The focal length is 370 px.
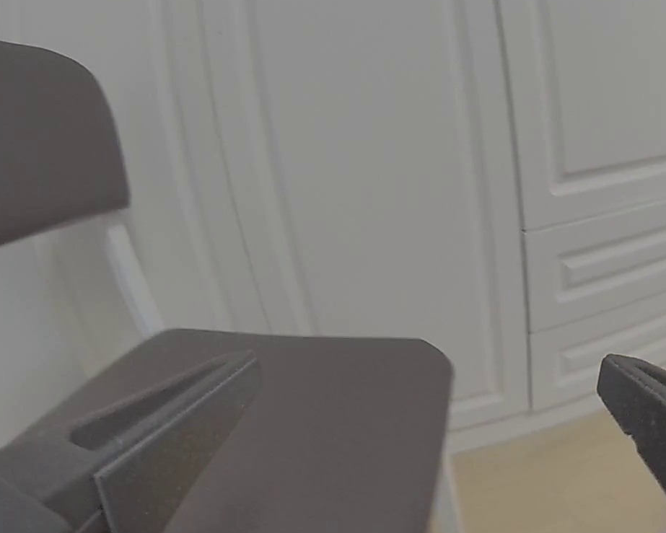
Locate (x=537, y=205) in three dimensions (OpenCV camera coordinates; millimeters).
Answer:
(292, -80, 480)

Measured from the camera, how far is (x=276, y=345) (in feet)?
1.311

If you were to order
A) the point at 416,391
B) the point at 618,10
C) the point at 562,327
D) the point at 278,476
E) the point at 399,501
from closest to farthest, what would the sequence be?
1. the point at 399,501
2. the point at 278,476
3. the point at 416,391
4. the point at 618,10
5. the point at 562,327

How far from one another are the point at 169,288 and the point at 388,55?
1.535 ft

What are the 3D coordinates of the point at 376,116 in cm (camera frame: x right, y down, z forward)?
(5.1, -19.2, 45.4)

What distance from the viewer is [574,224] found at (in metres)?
0.486

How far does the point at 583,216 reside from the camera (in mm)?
481

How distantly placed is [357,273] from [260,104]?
268 millimetres

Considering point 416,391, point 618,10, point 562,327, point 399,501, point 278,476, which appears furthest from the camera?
point 562,327

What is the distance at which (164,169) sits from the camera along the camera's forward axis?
510 mm

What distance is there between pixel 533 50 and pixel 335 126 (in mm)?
294

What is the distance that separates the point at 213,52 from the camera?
44.0 centimetres

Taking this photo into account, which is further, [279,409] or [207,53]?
[207,53]

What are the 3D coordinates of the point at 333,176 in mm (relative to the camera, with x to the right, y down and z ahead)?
(-2, -118, 491)

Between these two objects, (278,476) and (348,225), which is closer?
(278,476)

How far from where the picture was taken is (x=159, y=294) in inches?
23.30

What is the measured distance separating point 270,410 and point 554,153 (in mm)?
472

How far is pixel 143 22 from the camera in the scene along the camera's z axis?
1.416 feet

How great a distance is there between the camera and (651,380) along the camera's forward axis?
0.204 ft

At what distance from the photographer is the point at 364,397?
0.980ft

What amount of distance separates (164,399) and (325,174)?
438mm

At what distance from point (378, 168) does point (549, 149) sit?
24.8 cm

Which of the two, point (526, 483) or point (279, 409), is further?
point (526, 483)
